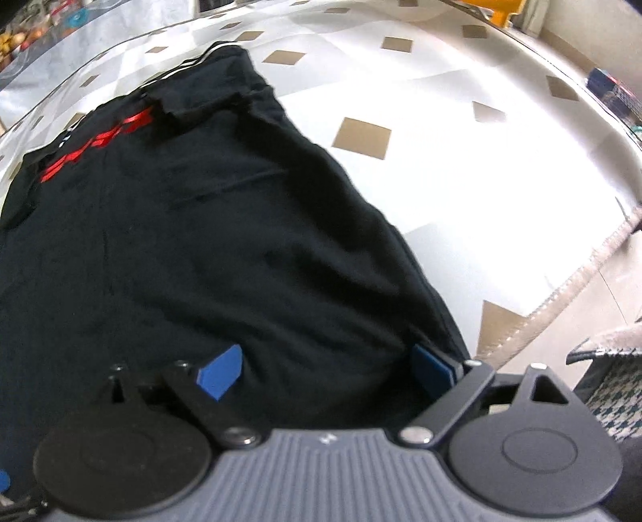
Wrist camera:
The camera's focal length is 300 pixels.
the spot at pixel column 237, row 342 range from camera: 6.1 inches
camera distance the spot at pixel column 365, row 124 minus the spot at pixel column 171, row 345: 3.2 inches
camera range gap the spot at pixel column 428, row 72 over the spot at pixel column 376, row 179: 3.4 inches
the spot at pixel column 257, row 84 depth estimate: 9.7 inches
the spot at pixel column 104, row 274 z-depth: 6.8 inches
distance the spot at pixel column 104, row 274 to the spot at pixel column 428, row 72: 15.9 inches
